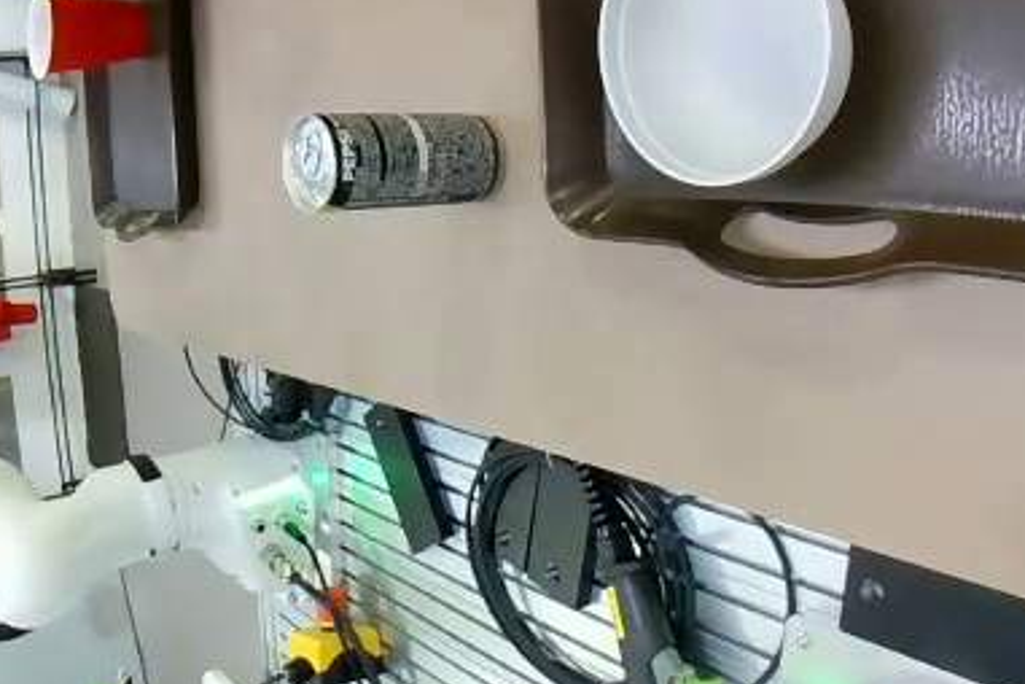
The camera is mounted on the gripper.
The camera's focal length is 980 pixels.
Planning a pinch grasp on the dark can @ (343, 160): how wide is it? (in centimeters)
roughly 4.9 cm

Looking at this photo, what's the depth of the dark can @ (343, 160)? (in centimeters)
The dark can @ (343, 160) sits about 47.4 cm away.

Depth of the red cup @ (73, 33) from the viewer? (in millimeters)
About 844 mm.

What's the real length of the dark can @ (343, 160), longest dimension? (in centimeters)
12.0 cm or so.

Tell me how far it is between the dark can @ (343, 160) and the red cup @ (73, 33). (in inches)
My estimate is 20.6 in.

